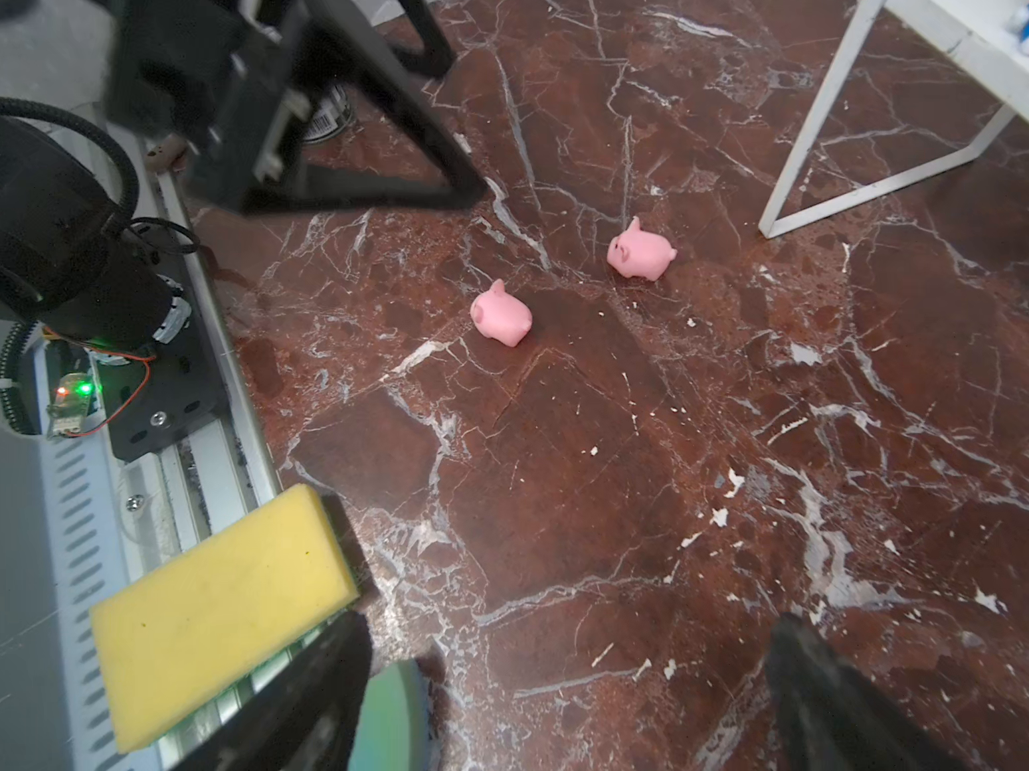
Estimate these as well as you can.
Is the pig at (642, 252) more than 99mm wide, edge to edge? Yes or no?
No.
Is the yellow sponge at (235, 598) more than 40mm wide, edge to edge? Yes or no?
Yes.
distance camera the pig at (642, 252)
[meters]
It's about 0.324m away.
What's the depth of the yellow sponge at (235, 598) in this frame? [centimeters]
Close to 23.9cm.
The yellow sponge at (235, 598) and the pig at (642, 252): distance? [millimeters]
That's roughly 314mm.
